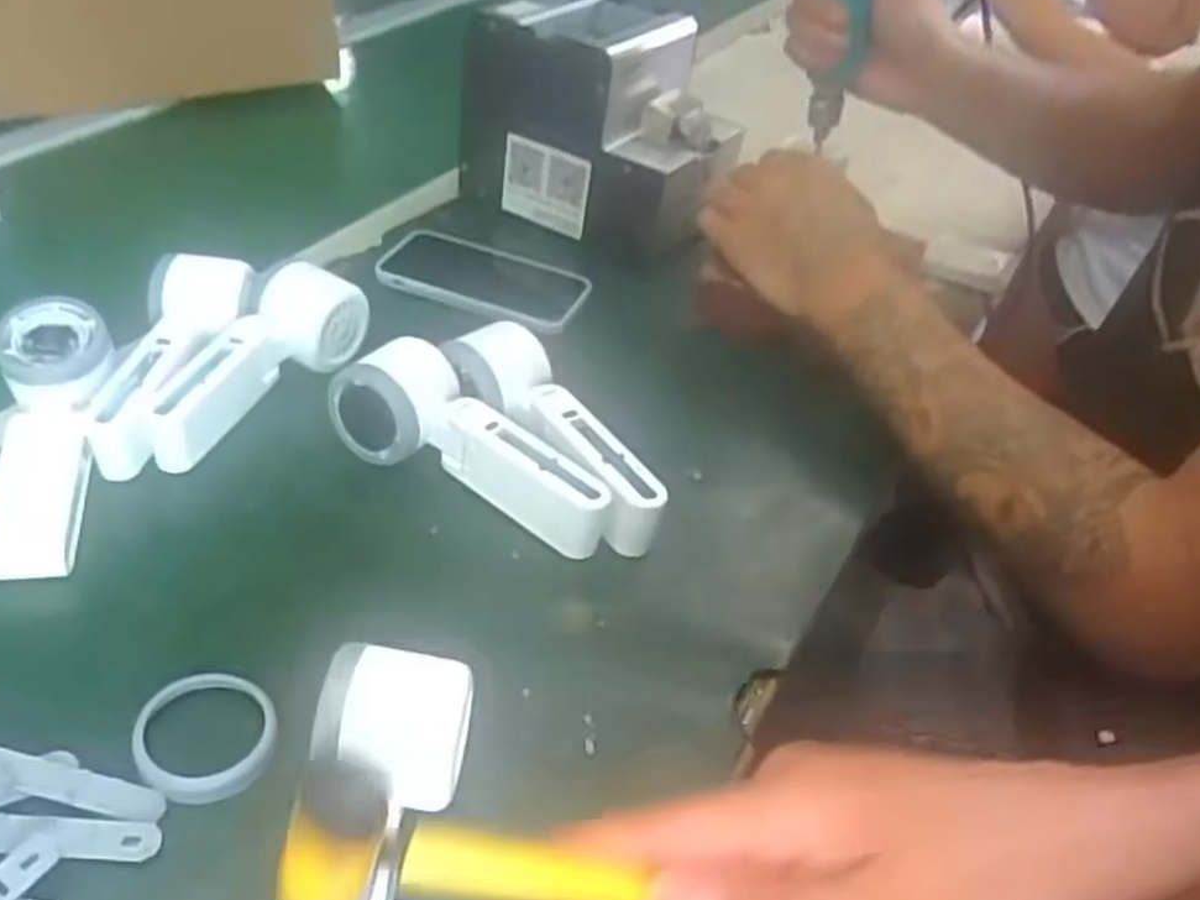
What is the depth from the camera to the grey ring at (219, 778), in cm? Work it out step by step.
Edge pixels: (131, 737), (276, 737)
Physical size across the view ≈ 6.1 cm
Size in the image = 276 - 131 = 145 px
Focal length ≈ 970 px
Distance from the camera = focal length · physical size / size in the image = 970 · 6.1 / 145 = 40.8 cm
